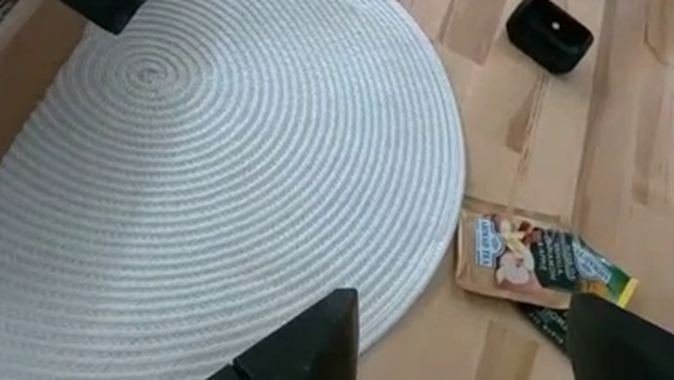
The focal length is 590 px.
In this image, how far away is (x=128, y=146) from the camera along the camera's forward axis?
30.8cm

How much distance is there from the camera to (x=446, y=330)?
11.58 inches

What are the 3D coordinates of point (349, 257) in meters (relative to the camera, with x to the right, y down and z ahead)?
(0.007, 0.035, 0.303)

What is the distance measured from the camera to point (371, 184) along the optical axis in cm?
33.2

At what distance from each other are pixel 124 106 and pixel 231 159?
0.195 ft

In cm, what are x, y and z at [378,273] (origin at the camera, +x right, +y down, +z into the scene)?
(2.2, 4.3, 30.2)

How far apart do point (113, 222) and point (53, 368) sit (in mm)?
69

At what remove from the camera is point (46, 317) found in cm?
25.4

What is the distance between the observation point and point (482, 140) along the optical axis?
1.227 ft

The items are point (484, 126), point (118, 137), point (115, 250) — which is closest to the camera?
point (115, 250)

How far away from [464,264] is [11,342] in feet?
0.68

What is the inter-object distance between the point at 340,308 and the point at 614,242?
317 millimetres

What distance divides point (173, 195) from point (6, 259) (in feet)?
0.24

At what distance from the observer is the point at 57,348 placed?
0.25 metres

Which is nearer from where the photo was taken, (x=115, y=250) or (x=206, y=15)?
(x=115, y=250)

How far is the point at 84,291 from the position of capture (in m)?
0.26

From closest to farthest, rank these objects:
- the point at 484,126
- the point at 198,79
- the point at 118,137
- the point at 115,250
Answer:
the point at 115,250 < the point at 118,137 < the point at 198,79 < the point at 484,126

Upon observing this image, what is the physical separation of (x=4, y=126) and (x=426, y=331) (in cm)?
21.2

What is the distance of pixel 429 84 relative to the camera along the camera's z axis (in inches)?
15.26

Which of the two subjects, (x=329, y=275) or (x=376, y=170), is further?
(x=376, y=170)

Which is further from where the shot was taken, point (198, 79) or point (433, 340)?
point (198, 79)

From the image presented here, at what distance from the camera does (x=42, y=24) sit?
28.7 centimetres

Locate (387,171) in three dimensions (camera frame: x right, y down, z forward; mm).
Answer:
(30, -10, 340)
